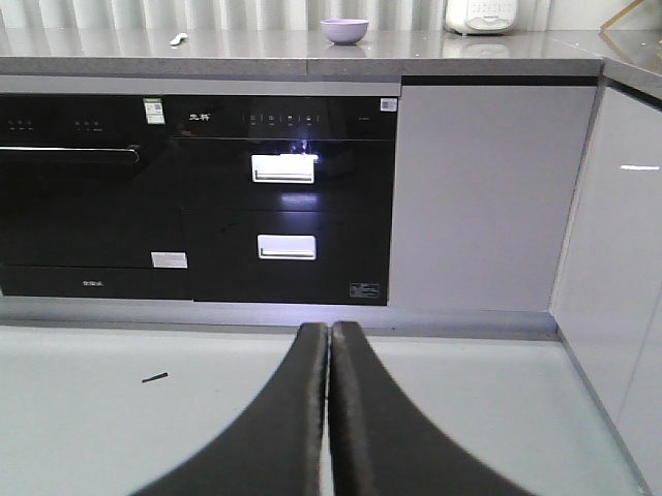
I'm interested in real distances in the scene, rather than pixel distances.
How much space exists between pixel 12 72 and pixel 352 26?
2.761ft

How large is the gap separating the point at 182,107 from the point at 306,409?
129.0 cm

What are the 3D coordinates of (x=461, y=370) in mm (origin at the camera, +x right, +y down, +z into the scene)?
(359, 383, 1422)

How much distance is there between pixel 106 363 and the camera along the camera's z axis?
1466mm

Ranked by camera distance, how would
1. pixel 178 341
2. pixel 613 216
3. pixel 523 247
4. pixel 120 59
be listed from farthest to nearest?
pixel 178 341 > pixel 523 247 > pixel 120 59 > pixel 613 216

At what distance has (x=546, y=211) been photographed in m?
1.348

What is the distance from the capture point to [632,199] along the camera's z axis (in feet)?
3.484

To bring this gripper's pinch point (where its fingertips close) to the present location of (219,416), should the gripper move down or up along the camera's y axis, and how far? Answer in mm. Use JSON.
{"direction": "down", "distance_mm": 430}

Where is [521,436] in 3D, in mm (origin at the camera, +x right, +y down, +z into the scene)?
(444, 480, 1212)

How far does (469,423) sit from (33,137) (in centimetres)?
130.3

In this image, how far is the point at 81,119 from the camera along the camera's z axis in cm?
129.6

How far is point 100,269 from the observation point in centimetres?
150.2

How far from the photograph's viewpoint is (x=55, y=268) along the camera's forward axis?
1.505 metres

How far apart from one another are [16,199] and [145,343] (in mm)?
536

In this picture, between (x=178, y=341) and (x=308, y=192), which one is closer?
(x=308, y=192)

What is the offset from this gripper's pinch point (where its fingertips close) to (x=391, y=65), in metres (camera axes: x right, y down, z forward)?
(0.138, -0.415, 1.072)

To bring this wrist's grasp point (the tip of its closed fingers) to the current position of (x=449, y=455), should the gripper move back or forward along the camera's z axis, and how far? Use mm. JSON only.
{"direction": "back", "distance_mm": 52}

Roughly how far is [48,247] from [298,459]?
161.9cm

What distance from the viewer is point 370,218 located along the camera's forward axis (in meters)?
1.386

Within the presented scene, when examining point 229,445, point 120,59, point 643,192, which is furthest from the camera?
point 120,59

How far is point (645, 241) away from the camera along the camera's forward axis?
101.2 centimetres

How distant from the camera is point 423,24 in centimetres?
176.1

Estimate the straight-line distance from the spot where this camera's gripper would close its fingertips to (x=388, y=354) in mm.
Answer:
1412

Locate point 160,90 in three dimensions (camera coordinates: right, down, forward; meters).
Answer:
(-0.414, -0.344, 1.253)

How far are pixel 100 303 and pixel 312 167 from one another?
79.5 centimetres

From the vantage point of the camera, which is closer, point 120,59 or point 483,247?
point 120,59

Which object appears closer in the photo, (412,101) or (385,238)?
(412,101)
